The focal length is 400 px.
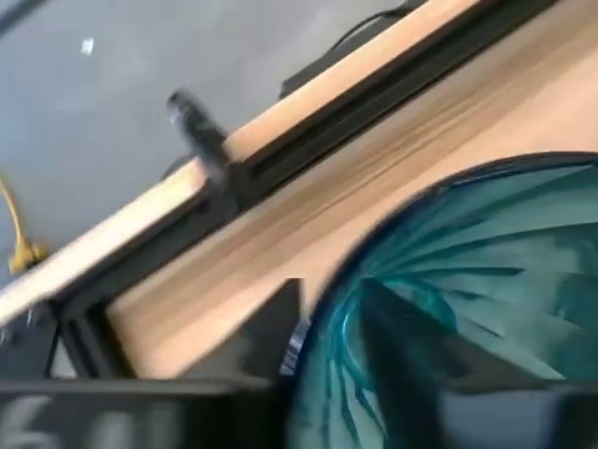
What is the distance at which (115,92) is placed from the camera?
3.067 ft

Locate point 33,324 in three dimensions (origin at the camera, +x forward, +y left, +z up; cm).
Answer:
(22.6, 15.1, -5.7)

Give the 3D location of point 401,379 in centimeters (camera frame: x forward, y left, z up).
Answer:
(7.5, -1.9, -2.9)

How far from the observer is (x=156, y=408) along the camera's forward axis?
0.114ft

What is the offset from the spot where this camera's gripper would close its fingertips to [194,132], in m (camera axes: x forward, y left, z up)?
(0.100, 0.064, 0.068)

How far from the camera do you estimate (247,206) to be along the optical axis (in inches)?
8.65

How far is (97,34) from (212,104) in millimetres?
358

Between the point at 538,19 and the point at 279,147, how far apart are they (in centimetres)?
15.9

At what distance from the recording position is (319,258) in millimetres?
223

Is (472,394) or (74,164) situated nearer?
(472,394)

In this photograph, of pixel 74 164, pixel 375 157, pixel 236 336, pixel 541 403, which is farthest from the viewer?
pixel 74 164

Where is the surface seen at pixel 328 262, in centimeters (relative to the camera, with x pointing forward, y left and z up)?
(22.2, -1.6, -2.1)

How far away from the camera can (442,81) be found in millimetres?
226

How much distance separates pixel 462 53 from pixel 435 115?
0.122ft

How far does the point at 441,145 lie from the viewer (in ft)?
0.725

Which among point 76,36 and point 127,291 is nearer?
point 127,291

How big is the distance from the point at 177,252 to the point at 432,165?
151mm

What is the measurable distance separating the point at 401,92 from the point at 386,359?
0.597 ft

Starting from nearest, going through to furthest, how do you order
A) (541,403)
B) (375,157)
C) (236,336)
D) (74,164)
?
(541,403) → (236,336) → (375,157) → (74,164)

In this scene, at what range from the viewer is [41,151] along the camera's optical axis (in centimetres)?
94.3

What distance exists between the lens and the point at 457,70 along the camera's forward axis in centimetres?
22.6

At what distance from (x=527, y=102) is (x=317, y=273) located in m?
0.146

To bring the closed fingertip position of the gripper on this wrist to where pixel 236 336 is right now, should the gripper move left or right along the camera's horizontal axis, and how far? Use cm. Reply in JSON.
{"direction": "left", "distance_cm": 2.1}

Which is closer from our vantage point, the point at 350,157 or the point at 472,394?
the point at 472,394

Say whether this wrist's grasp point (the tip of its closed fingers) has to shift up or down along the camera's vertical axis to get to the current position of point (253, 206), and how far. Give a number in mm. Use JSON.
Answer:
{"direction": "up", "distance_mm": 30}

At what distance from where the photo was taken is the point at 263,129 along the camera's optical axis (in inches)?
8.88

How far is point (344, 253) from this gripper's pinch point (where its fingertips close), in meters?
0.113
